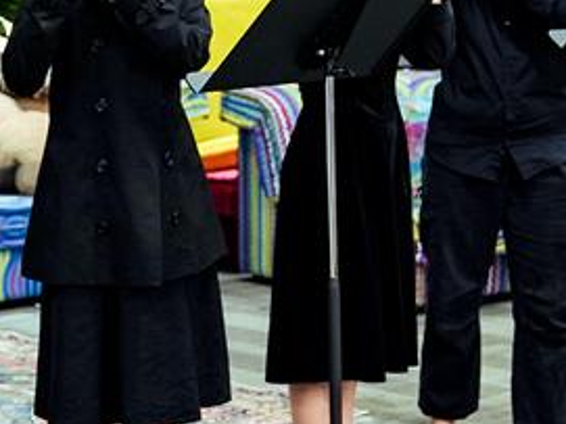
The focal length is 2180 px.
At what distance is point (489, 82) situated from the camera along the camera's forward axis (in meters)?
4.58

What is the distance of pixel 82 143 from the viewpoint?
3.94m

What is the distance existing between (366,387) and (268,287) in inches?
64.9

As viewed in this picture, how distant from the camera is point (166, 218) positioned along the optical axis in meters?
3.97

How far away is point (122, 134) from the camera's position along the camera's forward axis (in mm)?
3929

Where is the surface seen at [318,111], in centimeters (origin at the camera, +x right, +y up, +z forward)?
(7, 20, 428)

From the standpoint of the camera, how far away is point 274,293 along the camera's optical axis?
14.6 ft

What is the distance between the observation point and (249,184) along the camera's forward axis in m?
7.38

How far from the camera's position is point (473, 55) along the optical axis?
4581 mm

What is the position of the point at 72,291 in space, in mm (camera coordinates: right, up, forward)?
(-385, -145, 3964)

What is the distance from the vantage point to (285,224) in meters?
4.36

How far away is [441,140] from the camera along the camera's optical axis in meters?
4.66

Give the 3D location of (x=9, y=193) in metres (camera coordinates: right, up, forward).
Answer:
(-0.89, 0.06, 7.09)
